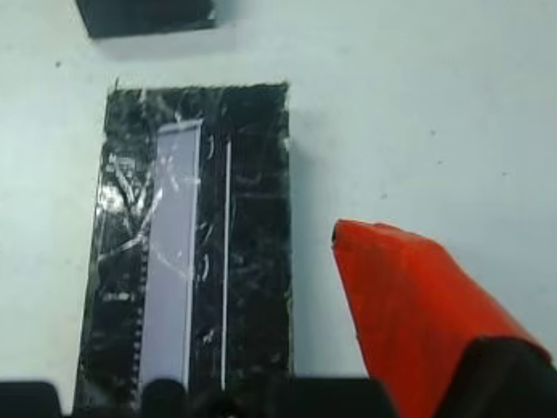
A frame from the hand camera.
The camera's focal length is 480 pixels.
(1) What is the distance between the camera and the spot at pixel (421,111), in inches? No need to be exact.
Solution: around 7 inches
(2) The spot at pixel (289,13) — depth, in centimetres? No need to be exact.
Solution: around 18 centimetres
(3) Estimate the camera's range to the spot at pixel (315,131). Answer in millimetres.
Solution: around 161 millimetres
